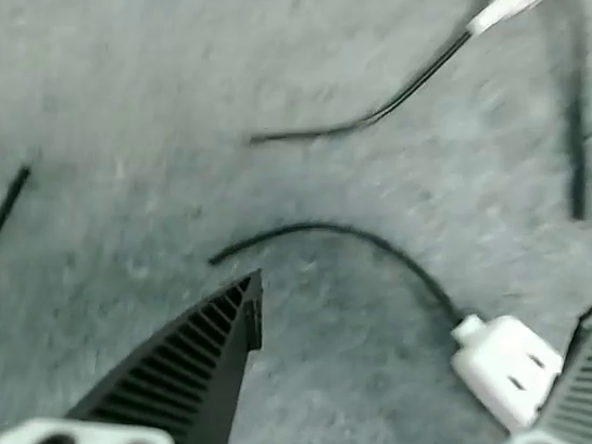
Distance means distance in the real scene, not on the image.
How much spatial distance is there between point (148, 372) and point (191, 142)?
6.53 inches

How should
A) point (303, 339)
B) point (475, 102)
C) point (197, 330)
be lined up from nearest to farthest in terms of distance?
point (197, 330), point (303, 339), point (475, 102)

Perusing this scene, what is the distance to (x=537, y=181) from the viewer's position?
0.219 metres

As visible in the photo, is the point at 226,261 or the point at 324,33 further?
the point at 324,33

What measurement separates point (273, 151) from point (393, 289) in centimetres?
8.5

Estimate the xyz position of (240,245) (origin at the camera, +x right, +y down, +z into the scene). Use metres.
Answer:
(-0.025, 0.011, 0.221)

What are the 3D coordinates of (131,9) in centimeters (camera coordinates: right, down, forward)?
(-9.1, -11.8, 26.9)

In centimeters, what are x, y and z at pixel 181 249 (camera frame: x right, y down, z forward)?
(-5.3, 1.2, 22.5)

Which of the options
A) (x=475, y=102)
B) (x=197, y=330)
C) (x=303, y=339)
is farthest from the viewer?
(x=475, y=102)

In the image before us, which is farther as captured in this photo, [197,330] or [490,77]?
[490,77]

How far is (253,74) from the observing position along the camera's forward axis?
0.817 feet

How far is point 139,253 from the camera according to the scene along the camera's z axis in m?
0.226

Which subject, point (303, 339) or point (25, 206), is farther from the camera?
point (25, 206)

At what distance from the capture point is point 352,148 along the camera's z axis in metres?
0.232

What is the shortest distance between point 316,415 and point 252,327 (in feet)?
0.321

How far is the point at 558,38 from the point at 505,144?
63mm

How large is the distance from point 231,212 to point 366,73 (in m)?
0.096

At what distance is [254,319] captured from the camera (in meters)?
0.121

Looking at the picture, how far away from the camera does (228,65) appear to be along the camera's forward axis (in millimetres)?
252

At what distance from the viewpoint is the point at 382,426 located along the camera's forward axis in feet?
0.650

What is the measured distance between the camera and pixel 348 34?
25.1 centimetres

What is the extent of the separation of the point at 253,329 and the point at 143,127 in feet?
0.525

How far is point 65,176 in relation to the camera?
24.2cm
